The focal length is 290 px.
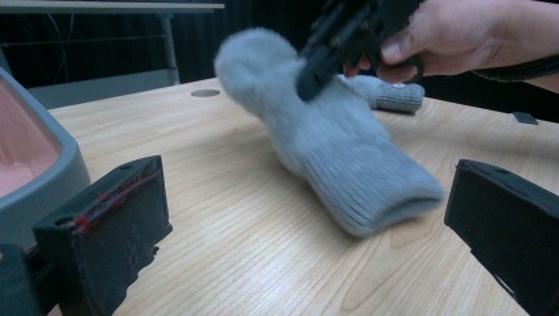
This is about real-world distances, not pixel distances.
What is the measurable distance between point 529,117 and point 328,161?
381mm

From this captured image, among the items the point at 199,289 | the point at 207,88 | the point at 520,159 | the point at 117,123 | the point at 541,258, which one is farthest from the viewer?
the point at 207,88

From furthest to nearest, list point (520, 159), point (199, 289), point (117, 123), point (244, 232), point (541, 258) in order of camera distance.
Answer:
point (117, 123), point (520, 159), point (244, 232), point (199, 289), point (541, 258)

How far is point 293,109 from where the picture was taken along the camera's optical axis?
0.707 ft

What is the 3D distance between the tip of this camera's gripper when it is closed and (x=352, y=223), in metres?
0.08

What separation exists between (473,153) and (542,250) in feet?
0.92

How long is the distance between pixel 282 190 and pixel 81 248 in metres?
0.19

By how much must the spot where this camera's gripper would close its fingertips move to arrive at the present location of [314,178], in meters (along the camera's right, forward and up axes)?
(0.014, 0.085, -0.008)

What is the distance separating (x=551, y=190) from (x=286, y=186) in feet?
0.72

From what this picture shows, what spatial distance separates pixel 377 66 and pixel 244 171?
0.509 feet

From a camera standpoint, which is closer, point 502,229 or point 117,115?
point 502,229

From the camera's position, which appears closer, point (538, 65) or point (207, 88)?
point (538, 65)

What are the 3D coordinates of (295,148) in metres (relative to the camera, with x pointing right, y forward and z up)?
(0.013, 0.210, 0.007)

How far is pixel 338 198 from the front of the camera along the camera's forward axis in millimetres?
182

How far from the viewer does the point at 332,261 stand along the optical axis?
0.551ft

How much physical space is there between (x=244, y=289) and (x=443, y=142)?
28.1cm

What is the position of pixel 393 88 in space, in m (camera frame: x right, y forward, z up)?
(0.165, 0.406, 0.098)

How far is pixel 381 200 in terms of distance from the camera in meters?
0.17

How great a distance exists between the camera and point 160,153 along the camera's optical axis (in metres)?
0.29

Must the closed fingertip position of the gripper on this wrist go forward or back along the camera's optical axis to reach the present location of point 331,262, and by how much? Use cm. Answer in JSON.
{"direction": "forward", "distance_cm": 5.5}

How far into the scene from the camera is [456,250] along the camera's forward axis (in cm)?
17.6

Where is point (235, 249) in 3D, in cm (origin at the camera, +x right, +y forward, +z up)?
(-2.6, 17.5, -5.7)

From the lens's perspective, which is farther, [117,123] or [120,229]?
[117,123]

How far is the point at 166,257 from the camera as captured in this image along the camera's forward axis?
0.554ft

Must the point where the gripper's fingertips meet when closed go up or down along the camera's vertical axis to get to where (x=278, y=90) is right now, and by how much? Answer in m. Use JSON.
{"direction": "up", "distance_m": 0.058}

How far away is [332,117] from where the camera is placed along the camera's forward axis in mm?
214

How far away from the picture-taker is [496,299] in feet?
0.48
